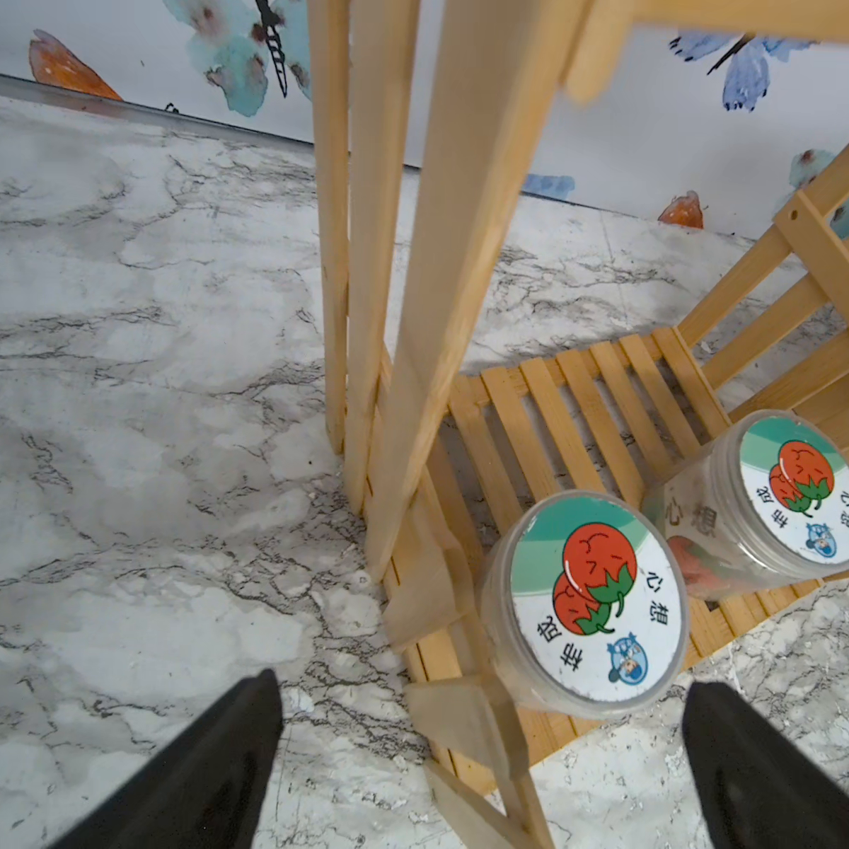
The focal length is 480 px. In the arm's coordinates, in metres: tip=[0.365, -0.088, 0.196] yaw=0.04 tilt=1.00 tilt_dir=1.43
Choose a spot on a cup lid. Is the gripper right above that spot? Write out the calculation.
Cup lid: at (598, 596)
Spot straight below the gripper: (387, 711)
Gap right in the picture: about 0.061 m
Gap up in the picture: about 0.035 m
Picture right, in the arm's axes = (cos(yaw), sin(yaw)) = (cos(0.04), sin(0.04)) = (0.999, 0.040)
Picture up, in the arm's axes = (-sin(yaw), cos(yaw)) = (-0.040, 0.999)
Move = gap right * picture right + gap up * picture up = 0.061 * (0.999, 0.040) + 0.035 * (-0.040, 0.999) = (0.060, 0.037) m
Goal = tip + move = (0.365, -0.088) + (0.060, 0.037) = (0.425, -0.051) m
Distance to move = sqrt(0.060^2 + 0.037^2) = 0.070 m
Lined up (within 0.02 m)? 0.070 >= 0.02, so no
